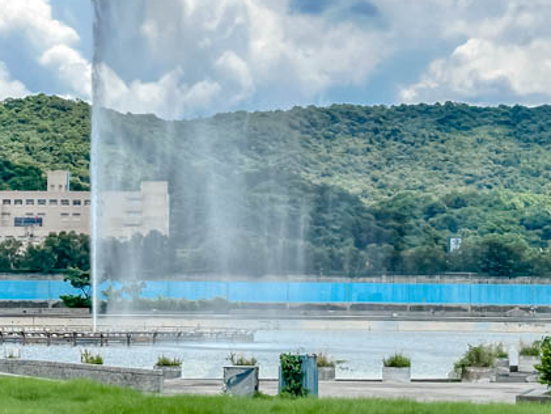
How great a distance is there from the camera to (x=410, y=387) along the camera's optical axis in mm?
34955

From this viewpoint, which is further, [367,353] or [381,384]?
[367,353]

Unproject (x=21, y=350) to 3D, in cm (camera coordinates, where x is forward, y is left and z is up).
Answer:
(7542, 1604, -905)

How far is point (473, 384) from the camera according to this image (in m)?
36.7

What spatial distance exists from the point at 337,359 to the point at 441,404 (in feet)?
139

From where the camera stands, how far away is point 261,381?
36883 millimetres

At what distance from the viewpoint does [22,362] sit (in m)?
35.7

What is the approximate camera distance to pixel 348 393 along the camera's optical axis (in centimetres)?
3144

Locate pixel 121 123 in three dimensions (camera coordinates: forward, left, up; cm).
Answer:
(7809, 1012, 544)

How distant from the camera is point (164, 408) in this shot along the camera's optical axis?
22211 millimetres

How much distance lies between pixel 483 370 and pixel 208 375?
14371mm

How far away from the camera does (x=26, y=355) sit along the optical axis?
7226 centimetres

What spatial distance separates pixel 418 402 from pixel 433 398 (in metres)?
6.92

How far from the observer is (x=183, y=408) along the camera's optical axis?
2213 cm

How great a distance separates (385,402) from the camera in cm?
2325

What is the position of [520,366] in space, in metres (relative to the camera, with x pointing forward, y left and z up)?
(45.34, -9.15, -5.95)

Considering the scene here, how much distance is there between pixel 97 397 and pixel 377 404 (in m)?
5.53

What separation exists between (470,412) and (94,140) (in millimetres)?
48287

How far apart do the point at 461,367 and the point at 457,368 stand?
61 cm
